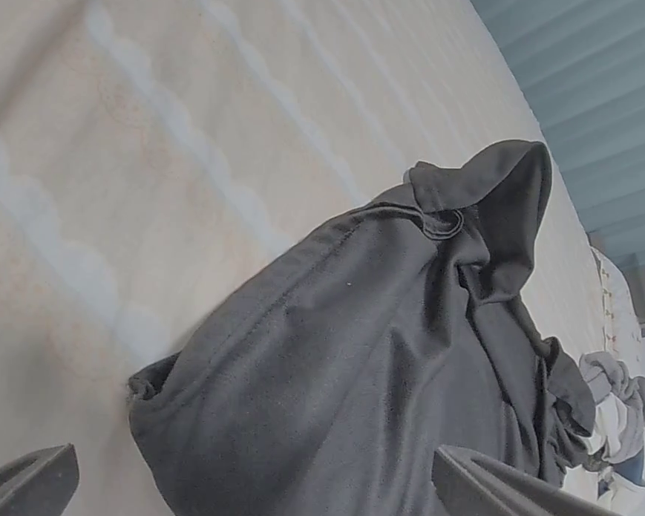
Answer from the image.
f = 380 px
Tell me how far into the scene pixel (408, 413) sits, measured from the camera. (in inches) 8.2 inches
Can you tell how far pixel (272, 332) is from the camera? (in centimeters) 15.7 centimeters
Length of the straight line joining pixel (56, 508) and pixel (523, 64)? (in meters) 1.748 meters
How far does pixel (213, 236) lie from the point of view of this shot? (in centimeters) 15.4 centimeters
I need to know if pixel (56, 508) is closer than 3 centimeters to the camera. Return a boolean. false
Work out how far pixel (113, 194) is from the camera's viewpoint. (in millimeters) 125 millimeters
